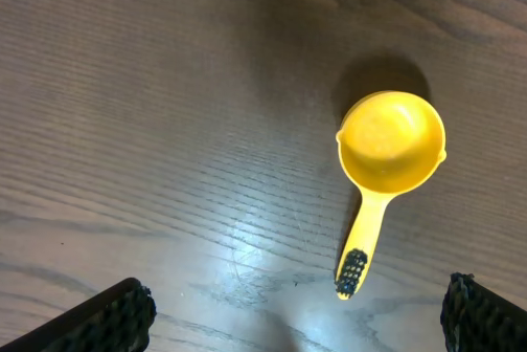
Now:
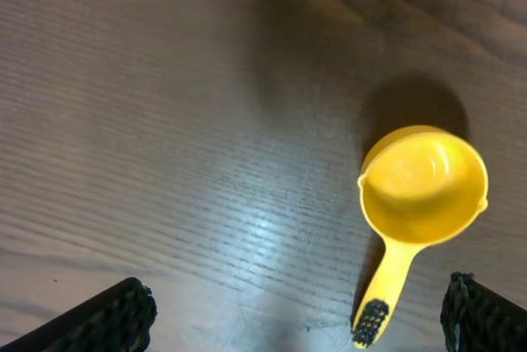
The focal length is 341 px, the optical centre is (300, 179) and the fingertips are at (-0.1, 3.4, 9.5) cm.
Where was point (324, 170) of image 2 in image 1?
[308, 134]
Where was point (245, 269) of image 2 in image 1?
[238, 228]
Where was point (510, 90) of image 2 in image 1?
[463, 63]
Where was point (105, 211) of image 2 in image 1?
[111, 176]
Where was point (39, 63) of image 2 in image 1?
[54, 41]
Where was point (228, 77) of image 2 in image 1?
[223, 52]
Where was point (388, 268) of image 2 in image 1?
[364, 218]
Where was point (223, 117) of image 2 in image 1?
[218, 89]
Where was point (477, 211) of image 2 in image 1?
[438, 161]
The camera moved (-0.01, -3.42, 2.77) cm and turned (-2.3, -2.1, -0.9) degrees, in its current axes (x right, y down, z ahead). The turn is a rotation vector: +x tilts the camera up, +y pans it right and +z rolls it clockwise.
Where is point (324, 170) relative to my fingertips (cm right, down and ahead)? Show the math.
Match in image 1: (308, 134)
Lens distortion: small
With the camera's turn undone = (308, 134) rotated by (2.3, 2.1, 0.9) degrees = (321, 120)
Shift in y = 120 - 170 = -50 px
Pixels from centre = 120 - 179 = -59 px
Depth = (focal length × move down - pixels from centre × move ahead) / shift = (341 × (-3.42) - (-59) × 2.77) / (-50) = (-1166.22 - (-163.43)) / (-50) = -1002.79 / (-50) = 20.1 cm
Right of the camera = (x - centre x) × depth / focal length = (324 - 300) × 20.1 / 341 = 1.4 cm
Down from the camera = (y - centre y) × depth / focal length = (170 - 179) × 20.1 / 341 = -0.5 cm
From the fingertips = (right, down, depth) - fingertips = (1.4, -0.5, 20.1) - (-0.1, 3.4, 9.5) = (1.5, -3.9, 10.6) cm
Is that point where the fingertips would close? no
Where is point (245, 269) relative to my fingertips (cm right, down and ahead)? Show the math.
Match in image 1: (238, 228)
Lens distortion: small
With the camera's turn undone = (238, 228) rotated by (2.3, 2.1, 0.9) degrees = (250, 213)
Shift in y = 213 - 269 = -56 px
Pixels from centre = 213 - 179 = 34 px
Depth = (focal length × move down - pixels from centre × move ahead) / shift = (341 × (-3.42) - 34 × 2.77) / (-56) = (-1166.22 - 94.18) / (-56) = -1260.4 / (-56) = 22.5 cm
Right of the camera = (x - centre x) × depth / focal length = (245 - 300) × 22.5 / 341 = -3.6 cm
Down from the camera = (y - centre y) × depth / focal length = (269 - 179) × 22.5 / 341 = 5.9 cm
From the fingertips = (right, down, depth) - fingertips = (-3.6, 5.9, 22.5) - (-0.1, 3.4, 9.5) = (-3.5, 2.5, 13.0) cm
Is that point where the fingertips would close? no
